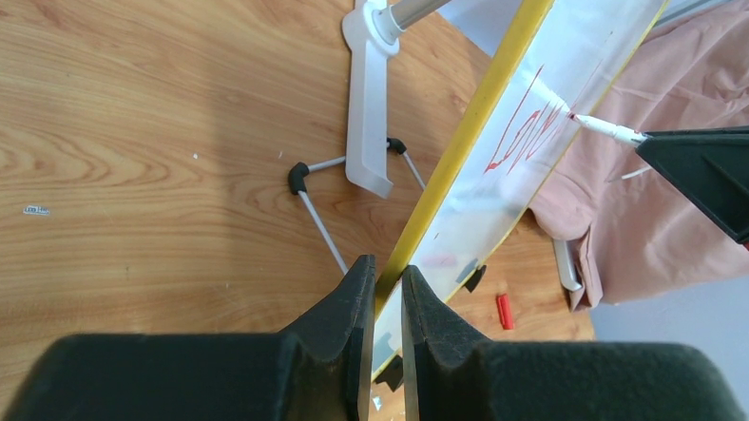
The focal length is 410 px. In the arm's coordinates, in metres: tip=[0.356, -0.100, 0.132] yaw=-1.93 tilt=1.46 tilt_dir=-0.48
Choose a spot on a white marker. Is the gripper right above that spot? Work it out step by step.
White marker: pixel (624, 134)
Where the gripper would land: (220, 327)
Offset right in the image: about 0.150 m
Offset up in the image: about 0.127 m
Image right, in the arm's axes = (cos(yaw), sin(yaw)) = (cos(-1.93), sin(-1.93)) = (-0.352, -0.936)
Image up, in the arm's axes = (-sin(yaw), cos(yaw)) = (0.936, -0.352)
Move = offset right * image right + offset up * image up = 0.150 * (-0.352, -0.936) + 0.127 * (0.936, -0.352) = (0.066, -0.185) m
New position = tip + move = (0.356, -0.100) + (0.066, -0.185) = (0.422, -0.285) m
Distance to move = sqrt(0.066^2 + (-0.185)^2) = 0.196 m
Lined up (within 0.02 m)? 0.196 >= 0.02, so no
